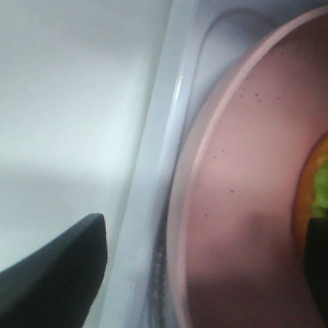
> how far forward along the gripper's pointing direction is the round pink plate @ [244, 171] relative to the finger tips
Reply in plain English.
Roughly 1.8 inches ahead of the tips.
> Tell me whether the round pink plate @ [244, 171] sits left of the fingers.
No
